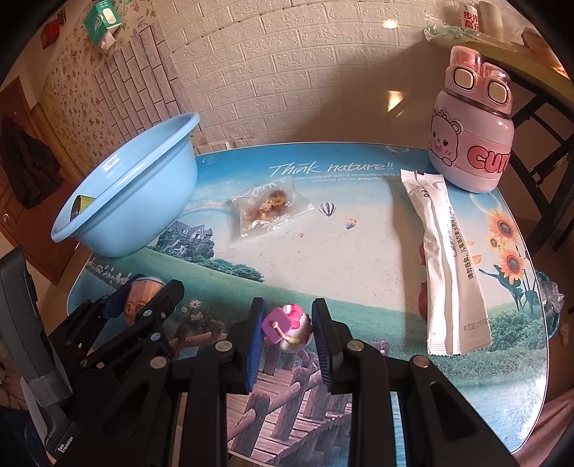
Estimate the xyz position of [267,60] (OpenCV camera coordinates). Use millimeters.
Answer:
(-65, -603, 521)

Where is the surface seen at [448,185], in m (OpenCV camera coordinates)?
(0.185, -0.070, 0.196)

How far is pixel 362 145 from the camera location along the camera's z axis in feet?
0.899

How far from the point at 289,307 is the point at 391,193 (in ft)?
0.549

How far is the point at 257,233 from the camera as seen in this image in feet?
0.652

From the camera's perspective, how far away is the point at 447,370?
9.6cm

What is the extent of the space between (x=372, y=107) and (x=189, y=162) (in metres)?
0.629

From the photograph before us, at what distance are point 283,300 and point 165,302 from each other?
0.295 feet

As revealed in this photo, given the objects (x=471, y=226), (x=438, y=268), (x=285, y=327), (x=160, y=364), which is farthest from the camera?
(x=471, y=226)

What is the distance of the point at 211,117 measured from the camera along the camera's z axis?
75.1 cm

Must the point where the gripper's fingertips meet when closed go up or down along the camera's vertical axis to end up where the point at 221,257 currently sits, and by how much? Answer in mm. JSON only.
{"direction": "up", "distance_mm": 27}

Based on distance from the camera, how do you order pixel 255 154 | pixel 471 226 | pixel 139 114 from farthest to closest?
pixel 139 114
pixel 255 154
pixel 471 226

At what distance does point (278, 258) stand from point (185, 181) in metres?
0.151

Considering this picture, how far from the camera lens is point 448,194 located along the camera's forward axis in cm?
18.7

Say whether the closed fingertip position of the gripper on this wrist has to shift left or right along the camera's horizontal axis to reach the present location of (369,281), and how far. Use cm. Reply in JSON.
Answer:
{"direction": "right", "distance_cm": 5.8}

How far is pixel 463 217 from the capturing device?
0.544 ft

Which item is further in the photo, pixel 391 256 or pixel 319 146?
pixel 319 146

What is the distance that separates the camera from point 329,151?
276 mm

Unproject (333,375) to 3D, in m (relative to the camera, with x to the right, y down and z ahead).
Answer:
(0.017, 0.047, 0.069)

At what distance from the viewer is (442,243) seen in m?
0.137

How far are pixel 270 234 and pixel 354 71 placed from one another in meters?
0.640

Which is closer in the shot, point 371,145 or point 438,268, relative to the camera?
point 438,268

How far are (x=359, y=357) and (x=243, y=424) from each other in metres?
0.093

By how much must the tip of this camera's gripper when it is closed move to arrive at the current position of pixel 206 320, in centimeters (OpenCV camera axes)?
(-6.4, 2.0, 2.6)

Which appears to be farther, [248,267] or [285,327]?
[248,267]

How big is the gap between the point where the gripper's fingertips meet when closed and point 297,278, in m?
0.037

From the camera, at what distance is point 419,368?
6.1 cm
